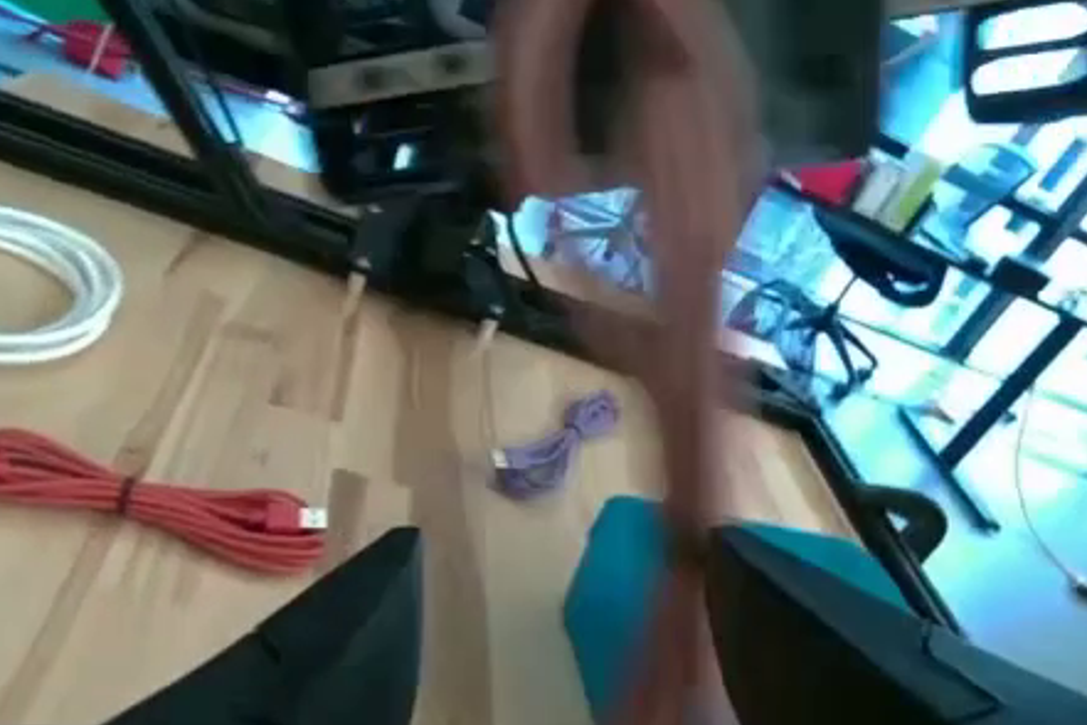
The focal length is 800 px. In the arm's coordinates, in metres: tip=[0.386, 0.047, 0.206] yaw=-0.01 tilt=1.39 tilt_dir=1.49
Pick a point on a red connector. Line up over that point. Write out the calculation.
Red connector: pixel (252, 528)
Where the gripper would land: below the image
Offset right in the image ≈ -0.060 m
Offset up in the image ≈ 0.201 m
Image right, in the arm's axes = (cos(yaw), sin(yaw)) = (cos(-0.01), sin(-0.01)) = (1.000, -0.010)
Image up, in the arm's axes = (-sin(yaw), cos(yaw)) = (0.010, 1.000)
Move = offset right × image right + offset up × image up = -0.060 × (1.000, -0.010) + 0.201 × (0.010, 1.000) = (-0.058, 0.202) m
Goal = tip + move = (0.386, 0.047) + (-0.058, 0.202) = (0.328, 0.249) m
Distance to move = √((-0.058)² + 0.202²) = 0.210 m
Lined up already (within 0.02 m)? 0.210 ≥ 0.02, so no
